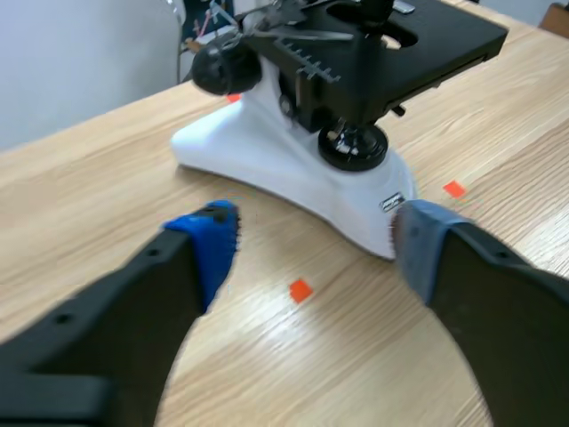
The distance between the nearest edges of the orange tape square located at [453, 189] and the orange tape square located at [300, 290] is 19.5cm.
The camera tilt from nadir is 38°.
